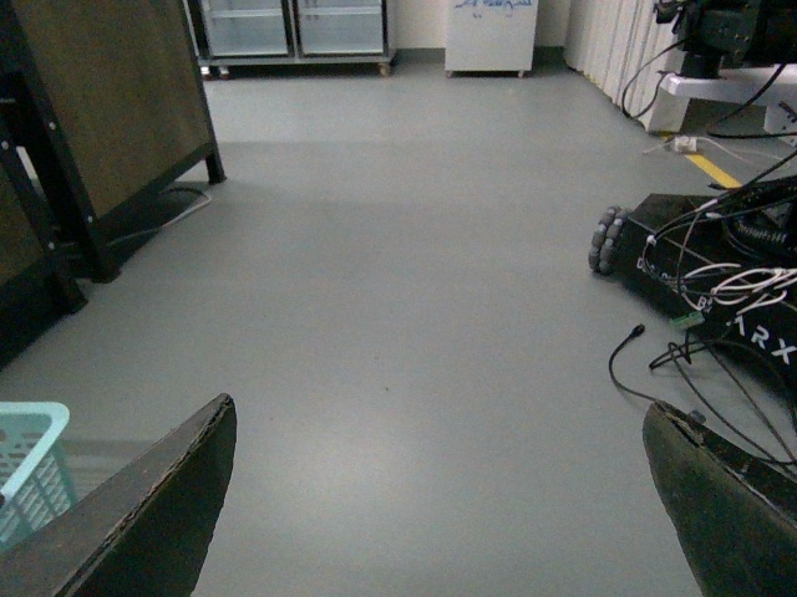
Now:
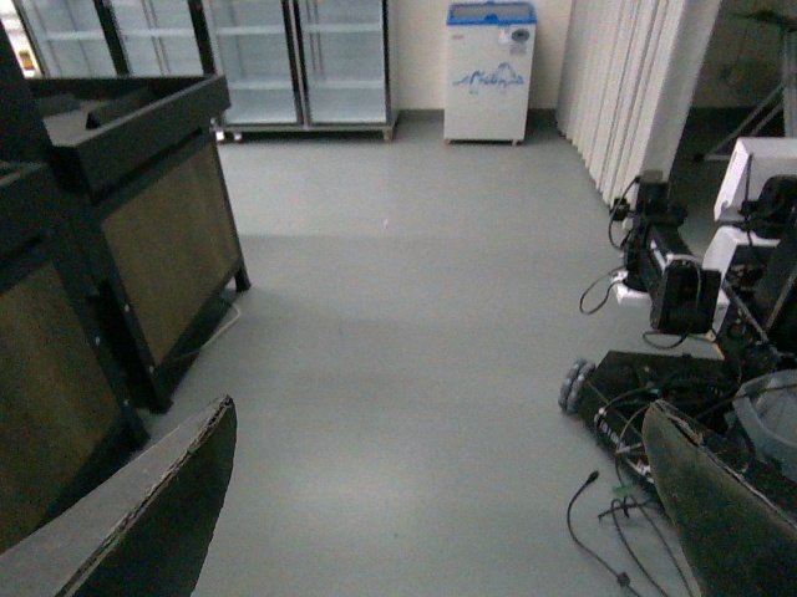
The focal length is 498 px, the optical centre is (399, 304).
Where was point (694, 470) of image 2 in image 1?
on the gripper
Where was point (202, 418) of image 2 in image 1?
on the gripper
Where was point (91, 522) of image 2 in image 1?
on the gripper
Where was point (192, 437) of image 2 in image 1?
on the gripper
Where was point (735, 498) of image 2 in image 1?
on the gripper
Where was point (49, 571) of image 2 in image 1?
on the gripper
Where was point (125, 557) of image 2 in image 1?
on the gripper
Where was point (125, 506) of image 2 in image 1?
on the gripper
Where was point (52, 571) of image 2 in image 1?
on the gripper
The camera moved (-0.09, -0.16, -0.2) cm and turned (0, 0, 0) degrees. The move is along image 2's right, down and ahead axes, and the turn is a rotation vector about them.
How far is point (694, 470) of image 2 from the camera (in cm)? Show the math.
Same point in image 1: it moves with the camera, so can't triangulate
Depth ≈ 8.5 cm
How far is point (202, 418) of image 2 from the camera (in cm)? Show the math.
Same point in image 1: it moves with the camera, so can't triangulate
Depth ≈ 8.9 cm
